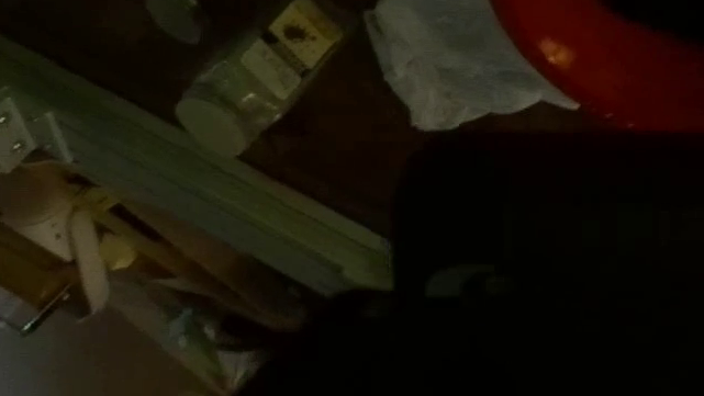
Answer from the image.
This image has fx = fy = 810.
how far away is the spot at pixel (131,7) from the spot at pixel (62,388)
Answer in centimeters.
125.0 cm
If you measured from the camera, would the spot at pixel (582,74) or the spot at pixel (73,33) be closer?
The spot at pixel (582,74)
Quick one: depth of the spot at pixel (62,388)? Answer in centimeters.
165.9 cm
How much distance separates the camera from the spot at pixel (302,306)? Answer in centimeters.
89.0 cm
